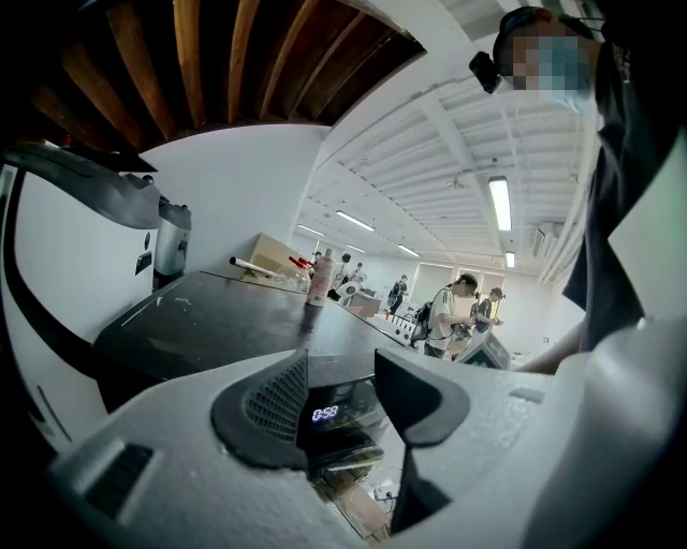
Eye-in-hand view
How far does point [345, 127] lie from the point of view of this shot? 1333 mm
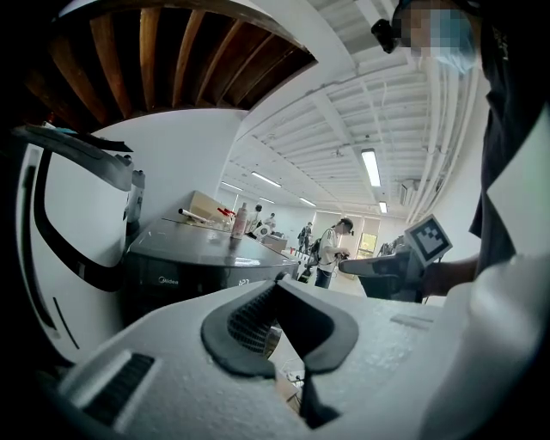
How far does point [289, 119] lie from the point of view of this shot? 1837 mm
